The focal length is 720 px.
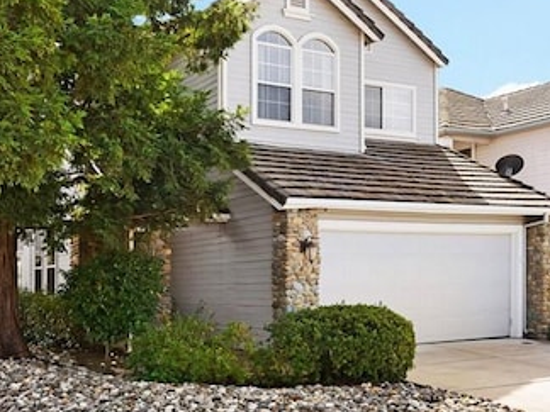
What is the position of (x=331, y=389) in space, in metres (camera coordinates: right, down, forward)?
(0.68, 2.22, 8.68)

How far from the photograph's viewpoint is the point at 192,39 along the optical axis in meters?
11.8

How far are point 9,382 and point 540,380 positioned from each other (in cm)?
721

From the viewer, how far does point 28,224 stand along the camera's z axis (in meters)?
10.5

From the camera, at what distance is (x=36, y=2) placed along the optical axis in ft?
25.2

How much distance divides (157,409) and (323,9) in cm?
1007

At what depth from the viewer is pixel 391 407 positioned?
25.8 feet

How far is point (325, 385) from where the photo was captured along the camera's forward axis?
9.03 m

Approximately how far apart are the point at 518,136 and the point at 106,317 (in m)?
15.1

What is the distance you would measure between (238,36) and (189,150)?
2404 millimetres

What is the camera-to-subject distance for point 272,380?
914 centimetres

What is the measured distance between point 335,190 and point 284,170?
105 centimetres

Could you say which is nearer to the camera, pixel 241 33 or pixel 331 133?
pixel 241 33

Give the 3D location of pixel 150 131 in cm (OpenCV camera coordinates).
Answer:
(-175, -104, 998)

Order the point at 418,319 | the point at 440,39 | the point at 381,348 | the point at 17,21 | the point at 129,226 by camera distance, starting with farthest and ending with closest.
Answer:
the point at 440,39 → the point at 418,319 → the point at 129,226 → the point at 381,348 → the point at 17,21

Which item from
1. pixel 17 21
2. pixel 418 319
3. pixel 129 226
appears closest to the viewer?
pixel 17 21

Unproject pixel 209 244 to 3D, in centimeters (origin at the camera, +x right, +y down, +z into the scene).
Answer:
(-137, 82, 1492)

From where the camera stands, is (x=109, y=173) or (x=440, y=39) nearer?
(x=109, y=173)

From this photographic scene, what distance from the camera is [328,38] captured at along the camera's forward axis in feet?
49.4

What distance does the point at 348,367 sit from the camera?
916cm

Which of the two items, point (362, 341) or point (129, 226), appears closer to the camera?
point (362, 341)

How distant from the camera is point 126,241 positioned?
41.0 ft

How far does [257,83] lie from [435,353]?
6175mm
